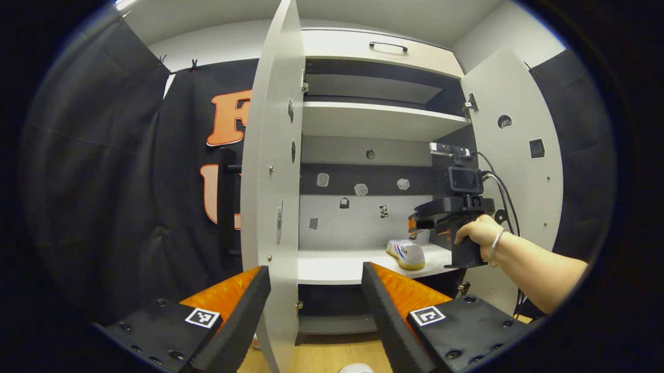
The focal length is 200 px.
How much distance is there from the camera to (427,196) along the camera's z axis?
76.8 cm

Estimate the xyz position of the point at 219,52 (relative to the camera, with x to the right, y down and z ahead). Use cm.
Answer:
(-99.5, -139.0, 119.4)

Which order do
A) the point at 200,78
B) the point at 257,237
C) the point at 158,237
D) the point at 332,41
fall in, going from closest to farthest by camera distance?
the point at 257,237, the point at 332,41, the point at 158,237, the point at 200,78

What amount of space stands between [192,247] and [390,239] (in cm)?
94.9

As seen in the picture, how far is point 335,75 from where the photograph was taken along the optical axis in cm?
55.8

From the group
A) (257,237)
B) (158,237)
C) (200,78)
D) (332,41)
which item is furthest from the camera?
(200,78)

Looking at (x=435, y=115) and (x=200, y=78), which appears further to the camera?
(x=200, y=78)

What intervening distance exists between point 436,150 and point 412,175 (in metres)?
0.403

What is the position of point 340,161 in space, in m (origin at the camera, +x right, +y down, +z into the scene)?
(0.033, -0.104, 0.733)

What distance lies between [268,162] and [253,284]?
0.392 feet

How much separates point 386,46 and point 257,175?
632mm

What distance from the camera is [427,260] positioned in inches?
20.21

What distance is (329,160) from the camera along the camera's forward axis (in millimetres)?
728

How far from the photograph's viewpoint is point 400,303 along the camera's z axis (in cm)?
8.9

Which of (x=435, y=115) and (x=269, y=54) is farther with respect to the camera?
(x=435, y=115)

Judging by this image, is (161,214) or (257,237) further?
(161,214)

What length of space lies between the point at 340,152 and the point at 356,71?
1.116 ft

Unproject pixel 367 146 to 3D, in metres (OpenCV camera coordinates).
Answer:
(0.139, -0.172, 0.744)

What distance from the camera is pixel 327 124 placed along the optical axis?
23.39 inches

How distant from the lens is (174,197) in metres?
0.767

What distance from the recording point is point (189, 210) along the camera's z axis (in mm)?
802

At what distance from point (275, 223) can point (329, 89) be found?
652 mm

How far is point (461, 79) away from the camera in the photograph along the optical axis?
0.474 m
